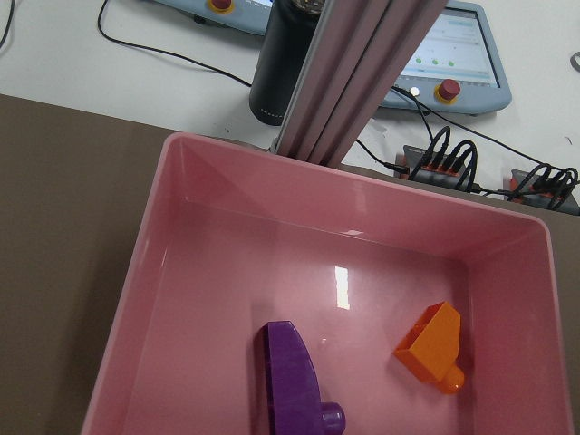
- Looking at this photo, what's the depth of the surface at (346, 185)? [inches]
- I'd say 13.5 in.
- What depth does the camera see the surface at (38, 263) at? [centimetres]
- 35.2 cm or so.
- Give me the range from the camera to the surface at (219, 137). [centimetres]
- The camera is 55.9 cm from the surface at (219, 137).
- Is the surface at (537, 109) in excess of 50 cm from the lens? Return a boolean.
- True
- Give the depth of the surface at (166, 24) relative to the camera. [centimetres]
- Estimated at 61.0 cm.
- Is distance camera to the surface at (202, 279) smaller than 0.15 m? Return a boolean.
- False
